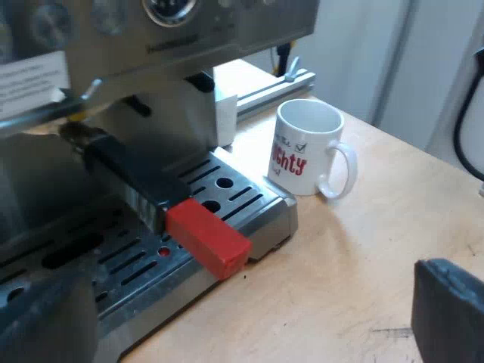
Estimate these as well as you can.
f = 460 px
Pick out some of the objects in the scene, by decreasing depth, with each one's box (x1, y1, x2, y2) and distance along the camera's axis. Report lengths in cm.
1. white mug: [268, 99, 358, 199], 51.8 cm
2. silver espresso machine: [0, 0, 318, 362], 40.0 cm
3. black portafilter: [59, 122, 191, 234], 24.7 cm

